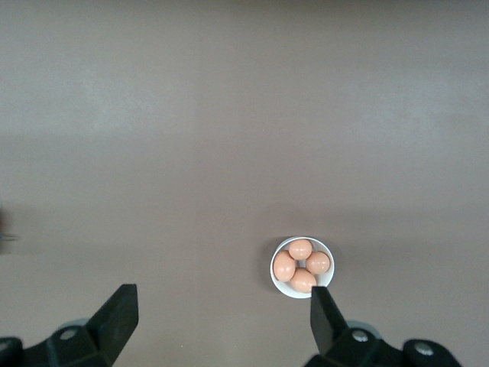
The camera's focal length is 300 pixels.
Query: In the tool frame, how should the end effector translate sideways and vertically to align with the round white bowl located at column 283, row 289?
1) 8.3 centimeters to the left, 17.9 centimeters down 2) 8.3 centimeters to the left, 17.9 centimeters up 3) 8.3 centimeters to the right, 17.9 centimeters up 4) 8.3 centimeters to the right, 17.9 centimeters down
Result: 4
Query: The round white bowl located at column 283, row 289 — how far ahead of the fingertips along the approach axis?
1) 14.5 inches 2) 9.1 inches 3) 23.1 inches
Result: 1
